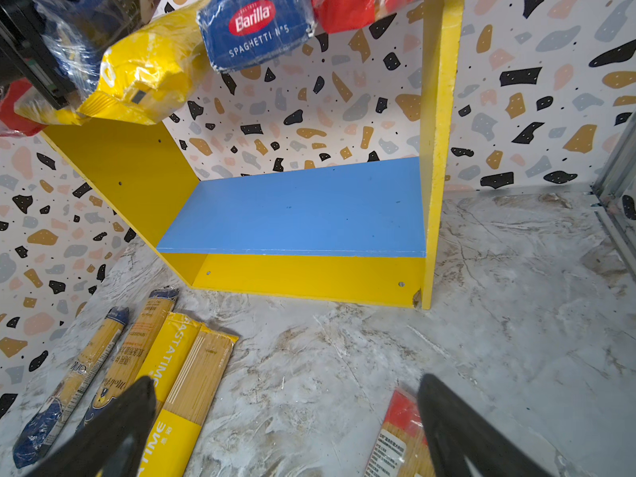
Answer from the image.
[INFO] depth reading for the Barilla packet: 6 in
[INFO] lateral correction for the Barilla packet: left
